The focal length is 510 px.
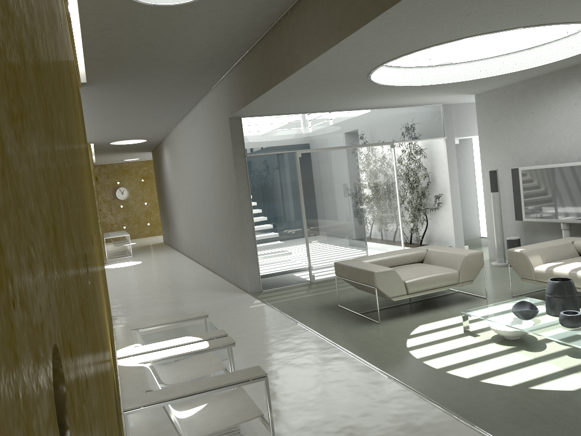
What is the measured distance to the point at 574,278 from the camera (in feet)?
16.7

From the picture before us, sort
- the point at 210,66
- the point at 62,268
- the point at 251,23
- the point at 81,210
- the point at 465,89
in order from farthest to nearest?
the point at 465,89 > the point at 210,66 > the point at 251,23 > the point at 81,210 > the point at 62,268

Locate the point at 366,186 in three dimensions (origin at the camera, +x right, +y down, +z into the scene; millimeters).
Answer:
(1263, -520, 8452)

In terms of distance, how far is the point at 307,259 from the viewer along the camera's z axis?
812cm

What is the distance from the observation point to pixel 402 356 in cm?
446

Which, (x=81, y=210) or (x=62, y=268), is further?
(x=81, y=210)

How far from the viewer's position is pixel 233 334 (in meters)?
5.72

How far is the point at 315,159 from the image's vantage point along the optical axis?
8117mm

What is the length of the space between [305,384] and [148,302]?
15.1 ft

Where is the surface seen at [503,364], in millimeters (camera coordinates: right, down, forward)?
(1690, 1163, 4023)

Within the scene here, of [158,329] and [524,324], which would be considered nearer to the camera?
[524,324]

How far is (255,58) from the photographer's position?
6101 millimetres

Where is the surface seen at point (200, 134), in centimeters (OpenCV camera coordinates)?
(-174, -160, 977)

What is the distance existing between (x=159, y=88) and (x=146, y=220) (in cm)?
1472

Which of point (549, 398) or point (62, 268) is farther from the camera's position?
point (549, 398)

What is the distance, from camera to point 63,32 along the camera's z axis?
8.01 ft

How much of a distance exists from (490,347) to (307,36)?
3.22 meters

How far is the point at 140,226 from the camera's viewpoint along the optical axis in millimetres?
21752

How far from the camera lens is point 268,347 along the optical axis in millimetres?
5137

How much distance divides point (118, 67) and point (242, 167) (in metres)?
2.27

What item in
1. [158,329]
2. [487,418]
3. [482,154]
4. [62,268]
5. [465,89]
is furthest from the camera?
[482,154]

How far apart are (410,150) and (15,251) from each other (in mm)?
9659

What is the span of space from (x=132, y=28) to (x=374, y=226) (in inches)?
198
